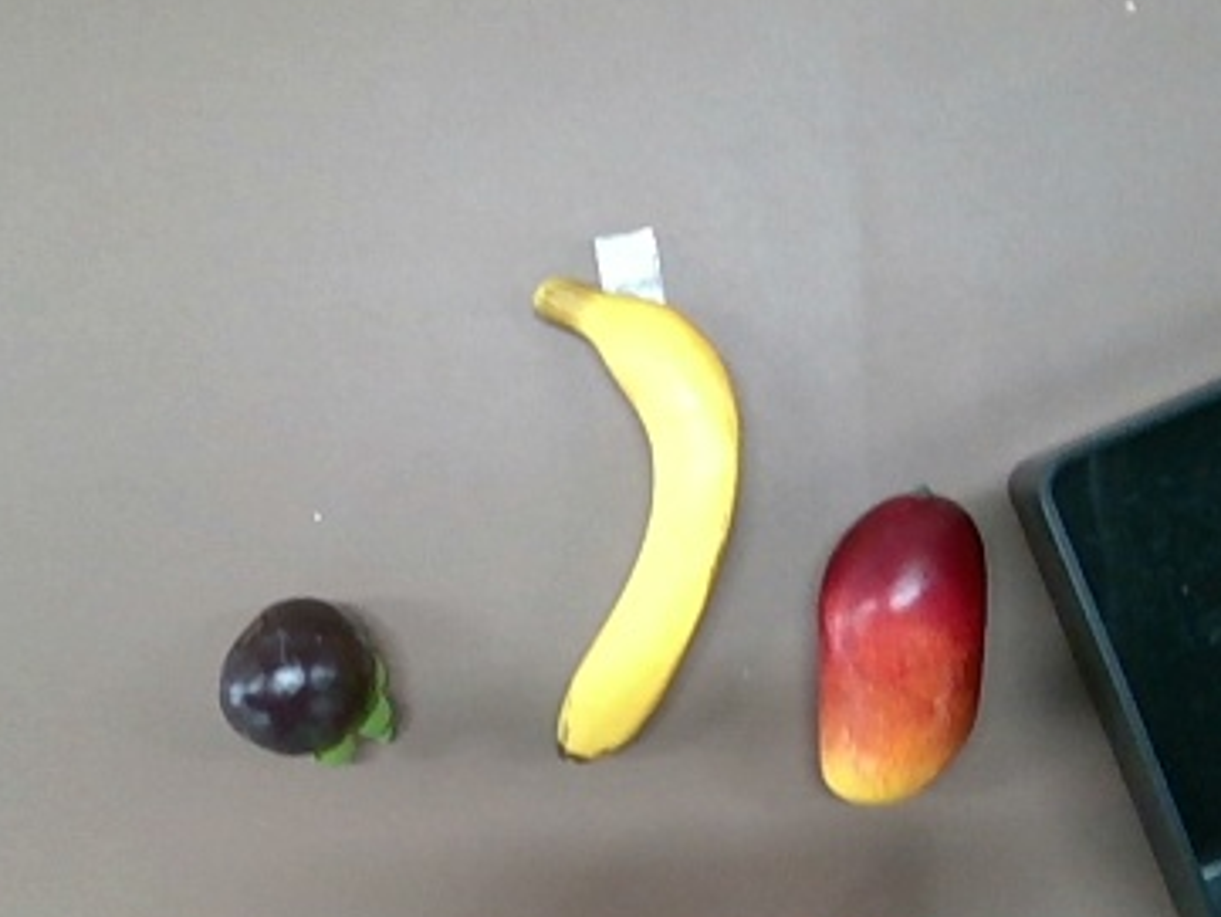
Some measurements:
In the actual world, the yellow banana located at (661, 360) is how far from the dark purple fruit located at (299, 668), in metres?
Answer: I get 0.180 m.
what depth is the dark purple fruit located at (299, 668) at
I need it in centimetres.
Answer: Maybe 49.8 cm.
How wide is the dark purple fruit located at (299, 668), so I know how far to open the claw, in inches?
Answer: 2.4 in, roughly.
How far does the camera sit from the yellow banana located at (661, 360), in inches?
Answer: The yellow banana located at (661, 360) sits about 19.5 in away.
